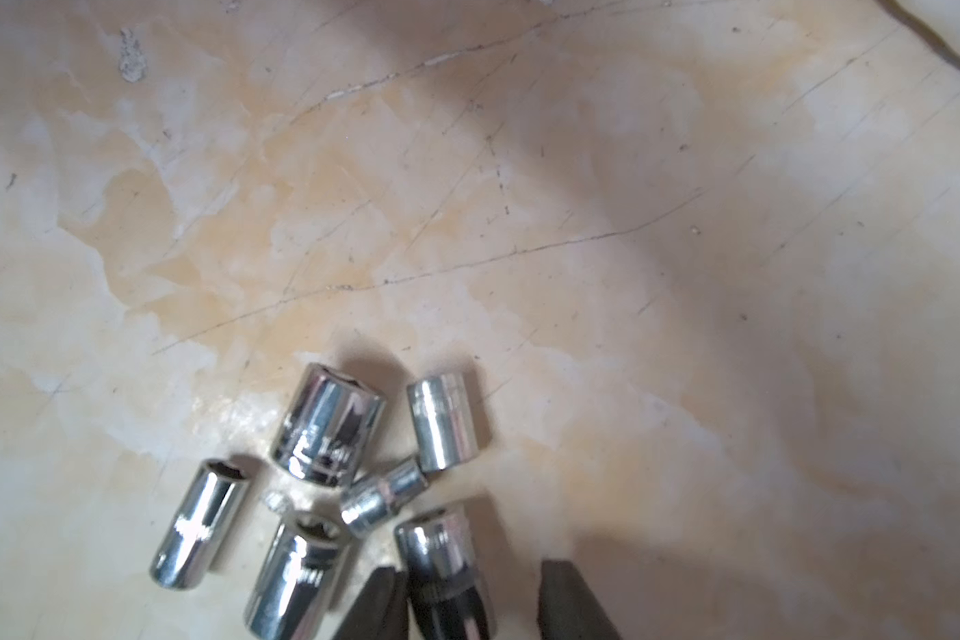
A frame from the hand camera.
- How big is the gap between the gripper tips and the socket at (445, 597)?
- 0.6 centimetres.
